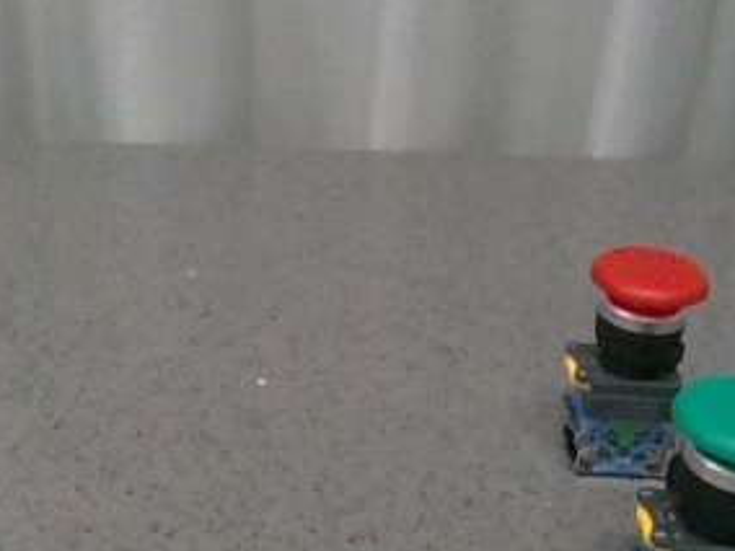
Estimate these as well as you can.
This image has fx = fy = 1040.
> Locate the red button and estimate the distance from the camera (inches).
(640, 355), 13.8 in
> Which of the spot at pixel (373, 37) and the green button at (731, 510) is at the front, depth-wise?
Of the two, the spot at pixel (373, 37) and the green button at (731, 510), the one nearest the camera is the green button at (731, 510).
